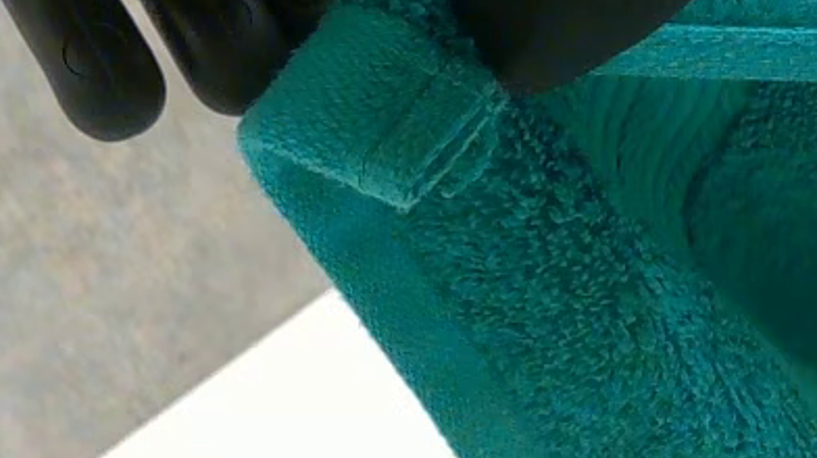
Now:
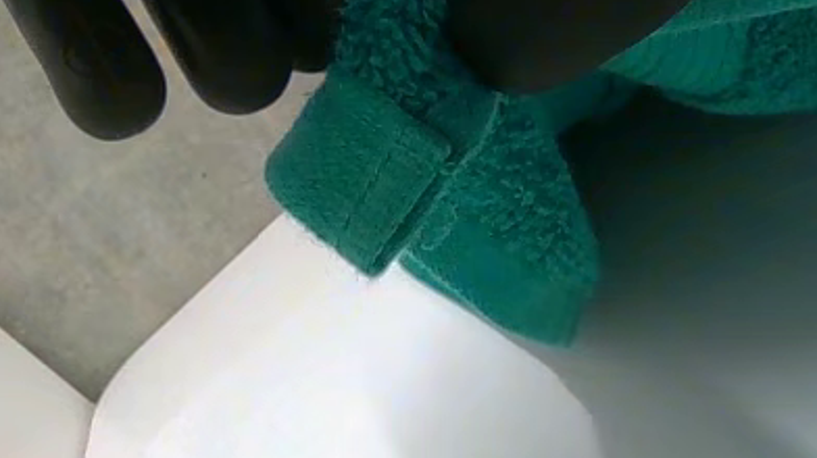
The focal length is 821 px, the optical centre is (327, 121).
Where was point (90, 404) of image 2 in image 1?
out of view
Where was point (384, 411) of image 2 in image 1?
out of view
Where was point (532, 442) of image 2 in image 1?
out of view
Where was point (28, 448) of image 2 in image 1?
out of view
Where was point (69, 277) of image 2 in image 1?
out of view
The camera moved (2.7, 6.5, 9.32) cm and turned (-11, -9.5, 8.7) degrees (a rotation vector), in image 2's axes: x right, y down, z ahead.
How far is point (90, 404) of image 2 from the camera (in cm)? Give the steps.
Same point in image 1: out of view, so can't triangulate
Depth by eye ≈ 66.9 cm
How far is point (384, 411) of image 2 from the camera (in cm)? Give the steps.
Same point in image 1: out of view, so can't triangulate
Depth by eye ≈ 36.6 cm
